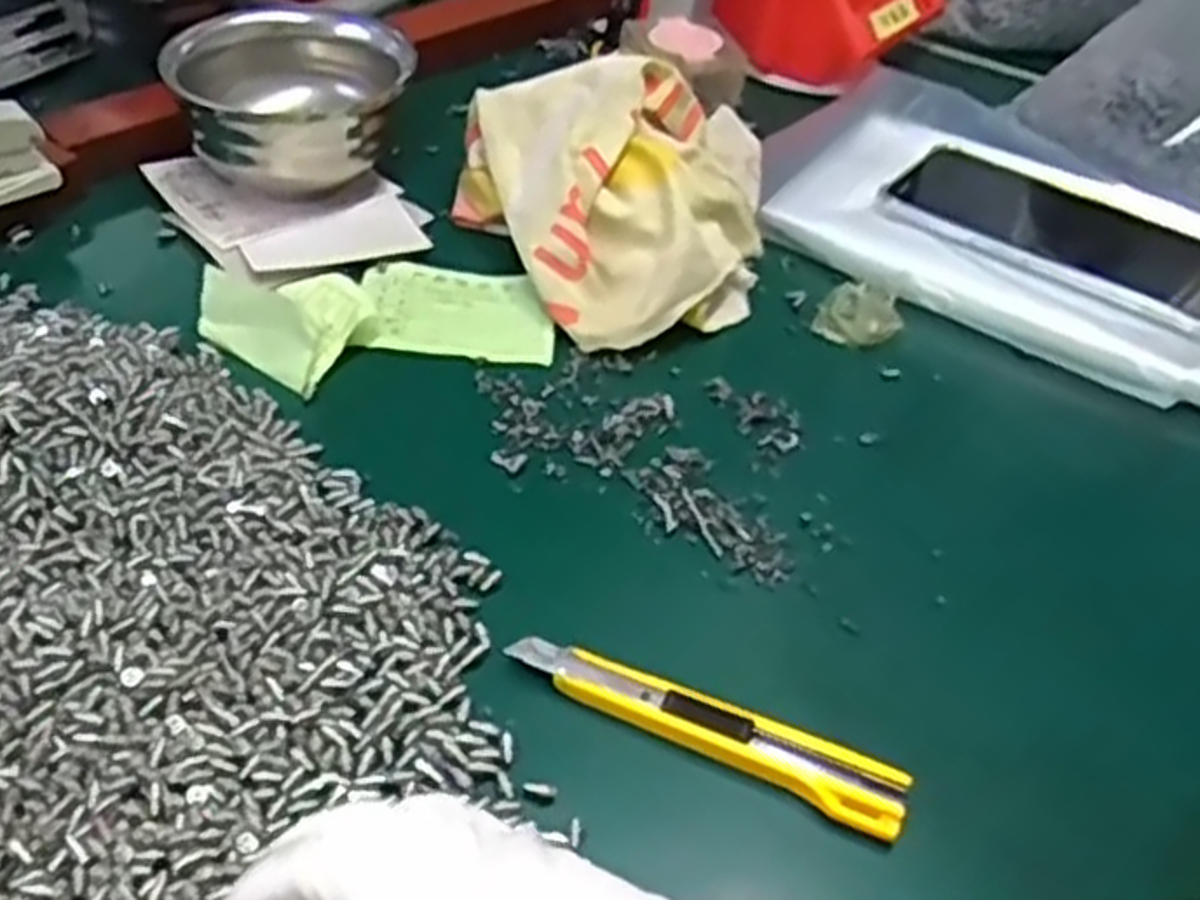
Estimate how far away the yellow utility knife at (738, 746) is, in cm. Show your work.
Edges: (509, 645), (907, 819)
Real size parallel to the image plane ≈ 14.0 cm
Size in pixels = √((907 - 509)² + (819 - 645)²) = 434 px
Focal length ≈ 1180 px
Depth = focal length × real size / size in pixels = 1180 × 14.0 / 434 = 38.1 cm
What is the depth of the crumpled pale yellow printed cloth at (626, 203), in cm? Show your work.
Edges: (452, 205), (758, 205)
Real size parallel to the image plane ≈ 14.5 cm
Size in pixels = 758 - 452 = 306 px
Depth = focal length × real size / size in pixels = 1180 × 14.5 / 306 = 55.9 cm
